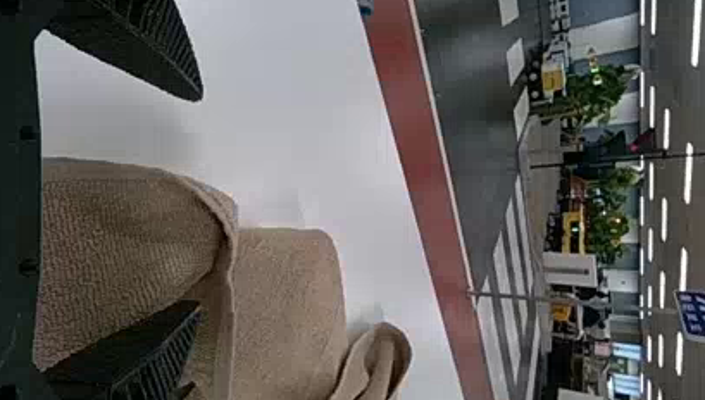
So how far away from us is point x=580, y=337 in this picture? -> About 301.1 inches from the camera.
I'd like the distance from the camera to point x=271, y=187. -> Maybe 13.0 inches.
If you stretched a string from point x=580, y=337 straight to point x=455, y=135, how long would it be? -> They're about 261.1 inches apart.
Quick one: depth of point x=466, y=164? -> Estimated at 142.8 inches.
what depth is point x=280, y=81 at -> Point x=280, y=81 sits about 13.7 inches away.
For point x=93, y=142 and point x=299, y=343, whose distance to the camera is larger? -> It's point x=299, y=343.
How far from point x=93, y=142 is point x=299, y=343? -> 7.6 inches
